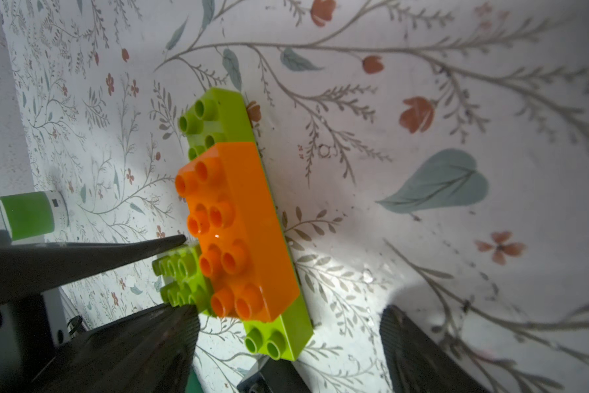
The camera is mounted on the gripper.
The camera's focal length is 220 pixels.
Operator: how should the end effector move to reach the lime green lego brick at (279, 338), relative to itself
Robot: 0.5 cm left, 1.7 cm down, 0.3 cm forward
